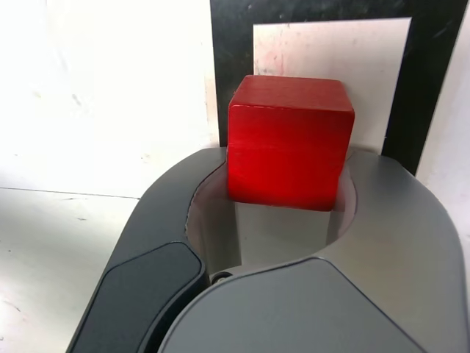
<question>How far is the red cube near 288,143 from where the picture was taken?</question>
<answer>9.6 centimeters</answer>
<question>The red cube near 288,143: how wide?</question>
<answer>4.0 centimeters</answer>
